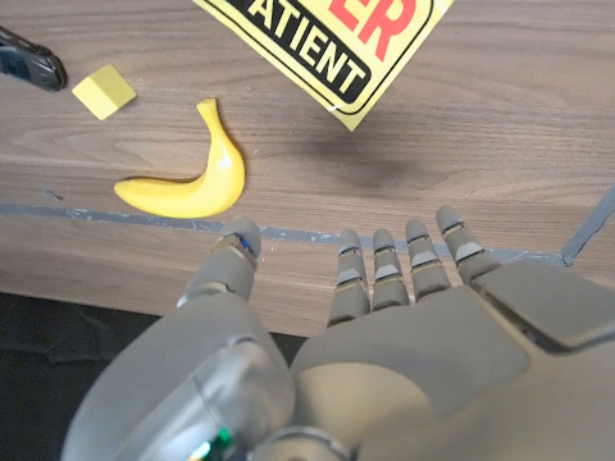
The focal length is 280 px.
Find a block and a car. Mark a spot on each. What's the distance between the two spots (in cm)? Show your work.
Block: at (103, 91), depth ≈ 22.4 cm
Car: at (4, 50), depth ≈ 22.0 cm
Gap in the image plane ≈ 7.7 cm
Depth gap = 22.4 − 22.0 = 0.4 cm
Distance = √(gap in the image plane² + depth gap²) = √(7.7² + 0.4²) = 7.7 cm
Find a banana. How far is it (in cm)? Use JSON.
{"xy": [219, 176], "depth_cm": 26.3}
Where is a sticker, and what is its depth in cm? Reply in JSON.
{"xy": [338, 46], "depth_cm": 19.9}
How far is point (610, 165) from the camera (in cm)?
23.0
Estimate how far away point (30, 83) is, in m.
0.254
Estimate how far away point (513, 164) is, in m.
0.241
